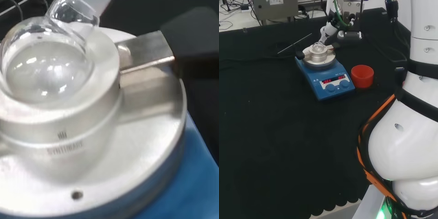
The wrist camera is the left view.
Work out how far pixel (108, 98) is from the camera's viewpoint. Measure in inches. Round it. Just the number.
9

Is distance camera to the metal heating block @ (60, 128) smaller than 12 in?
Yes.

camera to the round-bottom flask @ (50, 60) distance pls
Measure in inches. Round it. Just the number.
9

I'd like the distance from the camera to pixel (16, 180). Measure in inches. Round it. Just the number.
9

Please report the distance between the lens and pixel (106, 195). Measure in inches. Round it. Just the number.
8

